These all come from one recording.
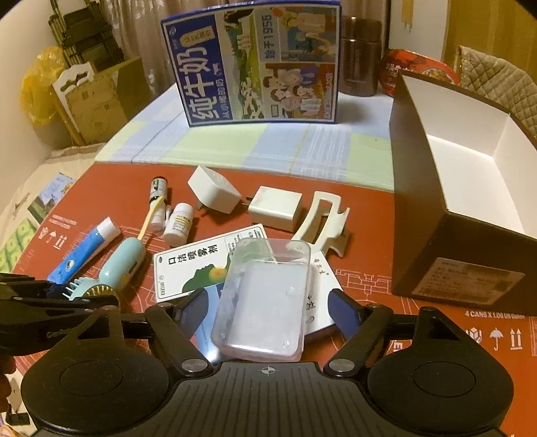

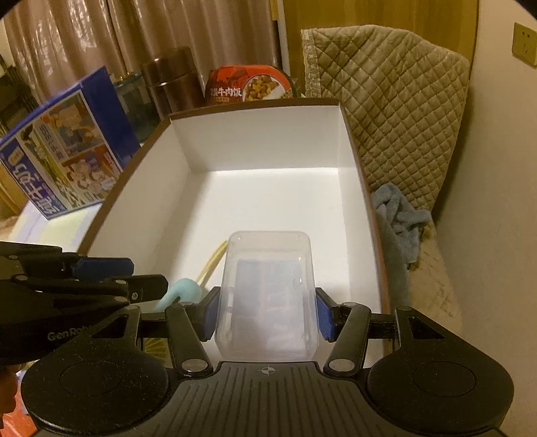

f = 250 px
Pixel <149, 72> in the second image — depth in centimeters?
38.1 centimeters
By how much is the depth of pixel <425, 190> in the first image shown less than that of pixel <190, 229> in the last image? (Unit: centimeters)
16.6 centimeters
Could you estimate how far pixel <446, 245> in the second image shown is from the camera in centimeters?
68.4 centimeters
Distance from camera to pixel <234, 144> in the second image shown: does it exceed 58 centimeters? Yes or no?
no
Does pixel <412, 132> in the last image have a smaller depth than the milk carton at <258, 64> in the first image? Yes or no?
no
